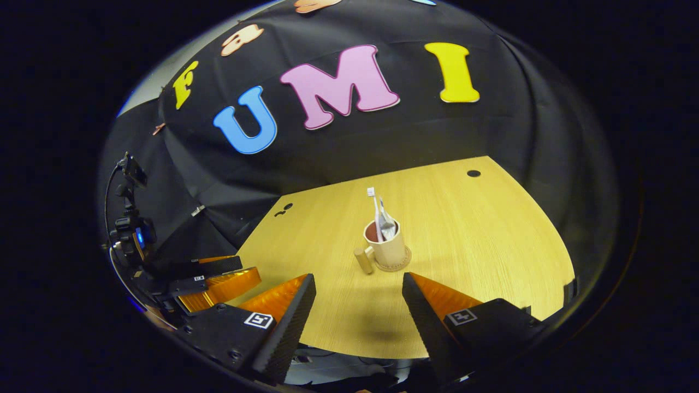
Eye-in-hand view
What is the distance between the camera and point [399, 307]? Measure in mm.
That's 269 millimetres.
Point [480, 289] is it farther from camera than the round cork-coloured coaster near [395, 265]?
Nope
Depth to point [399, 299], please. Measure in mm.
283 millimetres from the camera.
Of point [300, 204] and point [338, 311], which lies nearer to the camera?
Pretty sure it's point [338, 311].
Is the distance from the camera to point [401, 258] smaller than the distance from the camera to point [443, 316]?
Nope
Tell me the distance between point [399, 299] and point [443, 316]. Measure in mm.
The distance is about 260 millimetres.
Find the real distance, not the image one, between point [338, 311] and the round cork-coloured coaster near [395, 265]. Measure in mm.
Somewhere around 168 millimetres.
